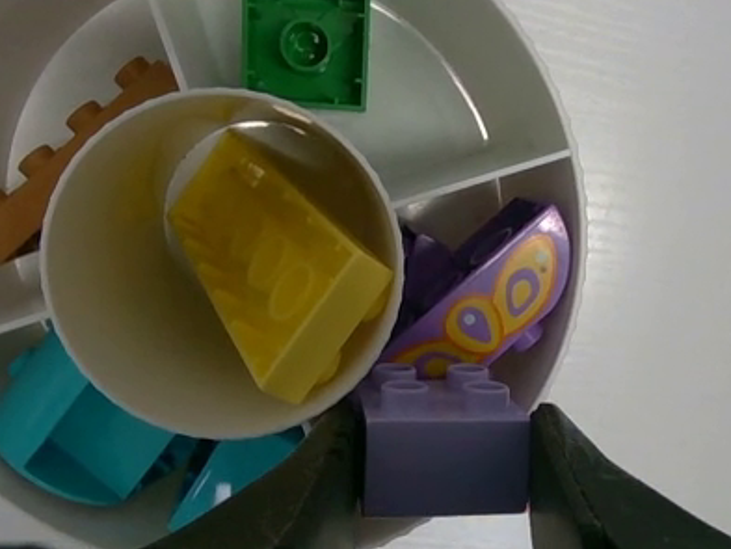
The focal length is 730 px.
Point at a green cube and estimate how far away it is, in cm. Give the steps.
Location: (304, 25)
Edge pixels: (243, 38), (367, 44)
Span in the image = √((367 − 243)² + (44 − 38)²) = 124 px
Actual span ≈ 3.0 cm
Depth = focal length × actual span / span in the image = 730 × 3.0 / 124 = 17.7 cm
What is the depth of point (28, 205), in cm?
17.0
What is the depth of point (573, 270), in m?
0.167
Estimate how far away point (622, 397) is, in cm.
27.4
